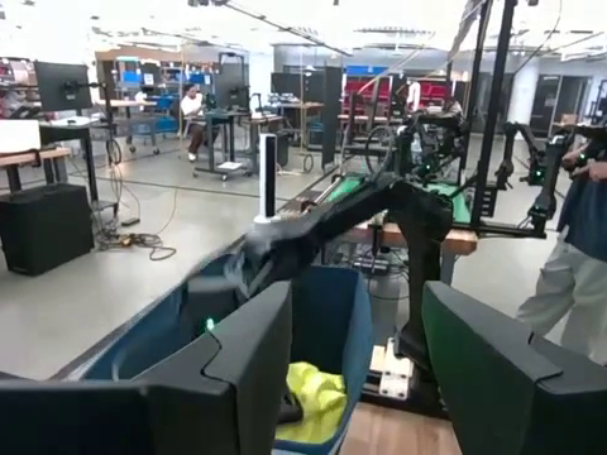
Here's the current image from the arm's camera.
Q1. Does point (239,106) sit beyond the 8 feet mark from the camera? True or false?
A1. True.

Q2. In this image, which is closer: point (23,152) or point (205,351)?
A2. point (205,351)

Q3. Tell me how far into the scene point (273,397) sits, measured from the camera. I need it in feet.
A3. 0.3

Q4. What's the z-distance of point (232,285) from the camera, in feet?
A4. 1.6

Q5. In the actual world, point (205,351) is how far from point (239,106), in feet?
A5. 18.9

Q6. Estimate the camera's range to point (170,250). I need it in feet.
A6. 11.9

Q7. Quick check: how far is point (170,250) from point (14,324), in feet?
A7. 4.3

Q8. does point (14,324) exceed 15 feet in distance from the camera
True or false?
A8. False.

